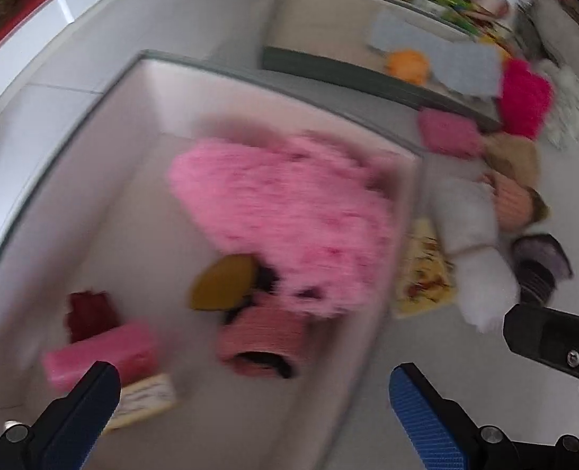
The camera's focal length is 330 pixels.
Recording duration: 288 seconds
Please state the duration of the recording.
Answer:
The duration of the recording is 288 seconds.
I'm trying to tell which is farther from the camera, the spot at pixel (x=132, y=14) or the box seen at (x=122, y=130).
Answer:
the spot at pixel (x=132, y=14)
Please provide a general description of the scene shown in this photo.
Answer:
The photo looks down into a pale, open container holding a fluffy pink item and several smaller objects. More assorted items lie on a light surface beside it, and a tray is partly visible at the top. Dark parts of the gripper appear along the lower and right edges.
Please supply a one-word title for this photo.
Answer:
Assortment
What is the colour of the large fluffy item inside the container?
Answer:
The fluffy item is pink.
